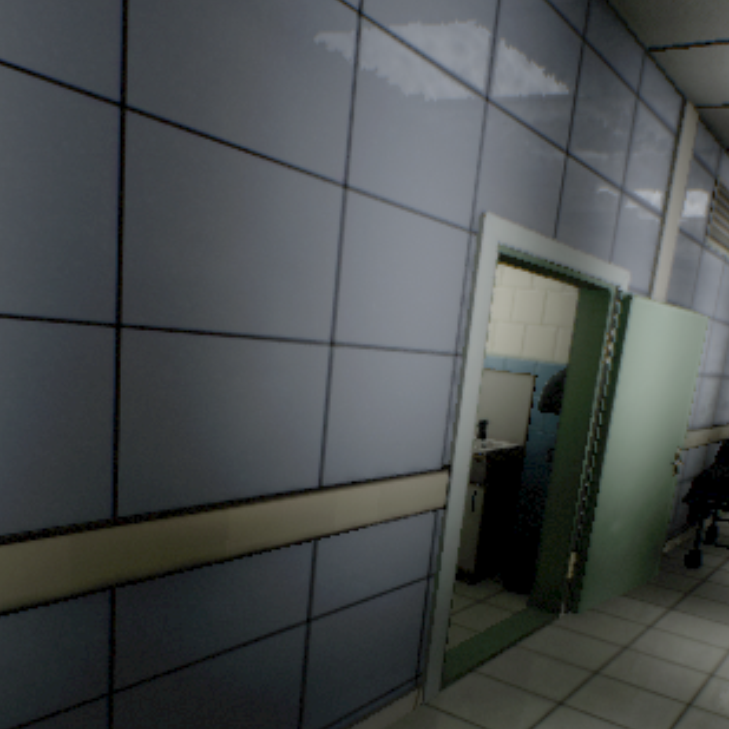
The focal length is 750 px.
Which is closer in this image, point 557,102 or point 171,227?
point 171,227

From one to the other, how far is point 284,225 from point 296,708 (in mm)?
1662

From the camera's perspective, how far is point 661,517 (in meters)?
5.55

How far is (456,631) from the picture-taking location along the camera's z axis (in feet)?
14.0

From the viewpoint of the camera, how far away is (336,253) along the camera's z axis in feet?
8.34

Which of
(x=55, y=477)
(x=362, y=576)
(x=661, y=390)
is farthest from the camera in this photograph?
(x=661, y=390)

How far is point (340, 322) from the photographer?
259cm

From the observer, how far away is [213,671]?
2251 millimetres

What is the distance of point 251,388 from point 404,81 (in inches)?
46.8

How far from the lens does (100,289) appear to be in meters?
1.88

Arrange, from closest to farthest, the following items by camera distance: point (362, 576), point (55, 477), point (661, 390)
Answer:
point (55, 477) → point (362, 576) → point (661, 390)

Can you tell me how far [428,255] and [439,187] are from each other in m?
0.25

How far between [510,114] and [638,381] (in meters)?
2.18

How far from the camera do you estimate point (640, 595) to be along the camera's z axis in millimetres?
5258

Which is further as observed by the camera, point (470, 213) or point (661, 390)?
point (661, 390)

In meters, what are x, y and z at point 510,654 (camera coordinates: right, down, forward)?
(0.82, 1.63, 3.97)

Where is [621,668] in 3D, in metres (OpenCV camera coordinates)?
(1.44, 1.69, 3.90)

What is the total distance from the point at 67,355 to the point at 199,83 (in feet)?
2.50

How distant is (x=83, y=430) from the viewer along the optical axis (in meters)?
1.86

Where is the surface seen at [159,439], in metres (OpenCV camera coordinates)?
(-0.54, 0.21, 2.03)

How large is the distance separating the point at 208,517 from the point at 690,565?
5.30 meters

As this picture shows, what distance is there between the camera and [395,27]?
2.67 meters

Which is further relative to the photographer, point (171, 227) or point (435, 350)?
point (435, 350)
